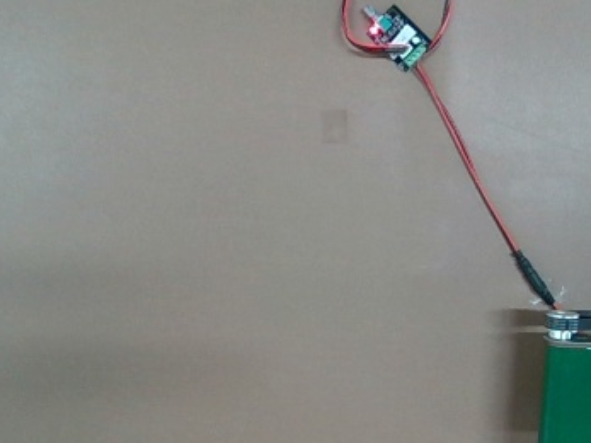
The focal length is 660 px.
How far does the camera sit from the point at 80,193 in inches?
23.62

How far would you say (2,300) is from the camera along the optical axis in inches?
23.93

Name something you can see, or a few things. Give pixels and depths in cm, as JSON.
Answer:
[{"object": "small circuit board", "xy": [394, 34], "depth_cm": 57.7}]

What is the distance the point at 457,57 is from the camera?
0.585 meters

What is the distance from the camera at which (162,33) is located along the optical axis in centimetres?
58.9

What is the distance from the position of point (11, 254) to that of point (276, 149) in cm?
25.7

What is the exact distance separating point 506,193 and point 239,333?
10.85 inches

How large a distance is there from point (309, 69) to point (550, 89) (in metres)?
0.218

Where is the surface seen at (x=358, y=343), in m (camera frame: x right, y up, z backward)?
(0.059, -0.113, -0.605)

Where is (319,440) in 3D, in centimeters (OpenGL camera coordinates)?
(2.3, -20.6, -61.2)

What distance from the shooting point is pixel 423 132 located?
591 millimetres

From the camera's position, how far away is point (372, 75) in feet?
1.929

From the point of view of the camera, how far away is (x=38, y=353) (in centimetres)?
61.0

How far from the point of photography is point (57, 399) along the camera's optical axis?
0.613 metres

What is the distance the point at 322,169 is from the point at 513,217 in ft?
0.589
